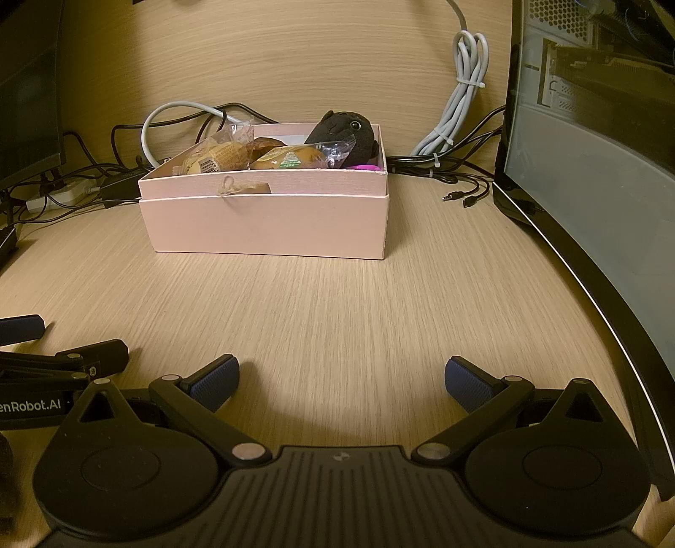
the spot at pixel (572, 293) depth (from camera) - 20 centimetres
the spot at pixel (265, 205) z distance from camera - 21 centimetres
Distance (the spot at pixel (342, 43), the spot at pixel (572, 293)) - 37 centimetres
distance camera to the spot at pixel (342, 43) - 30 centimetres
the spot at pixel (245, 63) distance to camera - 32 centimetres
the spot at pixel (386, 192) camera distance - 20 centimetres
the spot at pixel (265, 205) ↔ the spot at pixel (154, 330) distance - 11 centimetres
